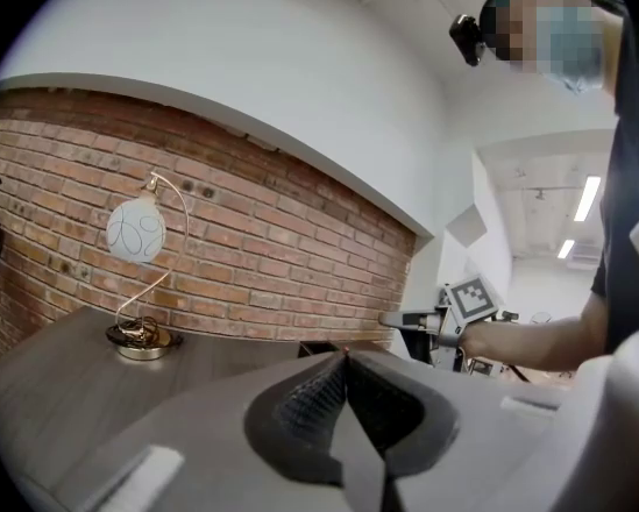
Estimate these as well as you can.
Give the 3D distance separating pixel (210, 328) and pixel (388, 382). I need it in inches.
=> 24.4
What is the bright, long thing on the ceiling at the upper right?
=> A ceiling light
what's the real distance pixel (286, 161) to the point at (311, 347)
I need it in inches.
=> 24.8
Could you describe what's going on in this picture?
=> A wide-angle camera mounted by a dark gripper looks across a gray tabletop in a room with white and exposed masonry walls. A lamp stands on the left, while a person in a dark top and a face mask is on the right. The person's arm reaches toward a device with a black-and-white square marker.
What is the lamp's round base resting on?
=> The lamp's base is resting on the gray tabletop.
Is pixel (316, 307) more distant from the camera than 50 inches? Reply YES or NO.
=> NO.
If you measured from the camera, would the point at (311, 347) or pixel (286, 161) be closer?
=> point at (311, 347)
